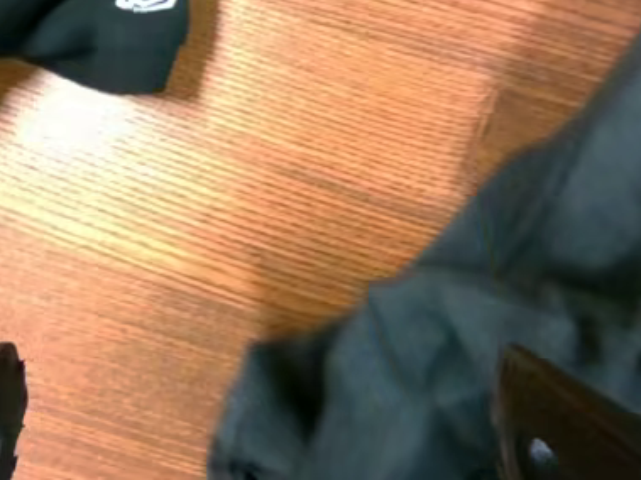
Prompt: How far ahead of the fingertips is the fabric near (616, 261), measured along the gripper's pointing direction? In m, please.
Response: 0.076 m

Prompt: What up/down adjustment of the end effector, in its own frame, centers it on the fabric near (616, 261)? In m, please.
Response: 0.030 m down

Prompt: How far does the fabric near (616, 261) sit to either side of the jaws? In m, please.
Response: 0.116 m to the right

